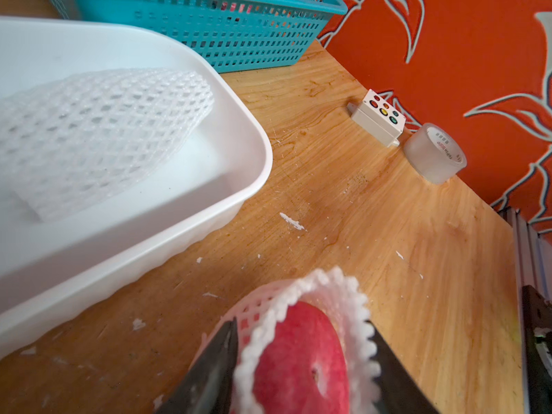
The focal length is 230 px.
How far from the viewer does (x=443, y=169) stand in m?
0.357

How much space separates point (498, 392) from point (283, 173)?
305 mm

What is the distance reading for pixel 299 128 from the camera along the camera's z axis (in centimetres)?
31.7

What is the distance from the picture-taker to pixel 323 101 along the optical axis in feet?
1.241

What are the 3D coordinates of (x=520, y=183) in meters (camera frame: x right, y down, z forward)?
(0.512, -0.046, 0.433)

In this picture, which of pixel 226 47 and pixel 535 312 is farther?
pixel 535 312

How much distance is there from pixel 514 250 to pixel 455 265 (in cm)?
19.4

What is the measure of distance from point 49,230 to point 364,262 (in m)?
0.251

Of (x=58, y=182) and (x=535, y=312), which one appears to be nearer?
(x=58, y=182)

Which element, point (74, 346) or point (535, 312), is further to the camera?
point (535, 312)

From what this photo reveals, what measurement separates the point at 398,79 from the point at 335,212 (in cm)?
42.7

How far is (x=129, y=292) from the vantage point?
0.528ft

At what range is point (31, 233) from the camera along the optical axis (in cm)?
15.8

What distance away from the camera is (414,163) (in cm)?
37.8

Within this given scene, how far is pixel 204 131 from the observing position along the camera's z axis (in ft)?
0.751

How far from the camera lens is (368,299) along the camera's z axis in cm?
21.9

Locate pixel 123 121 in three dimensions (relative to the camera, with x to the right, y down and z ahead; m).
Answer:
(-0.095, -0.050, 0.155)

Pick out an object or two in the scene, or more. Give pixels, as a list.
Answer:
- apple (301,357)
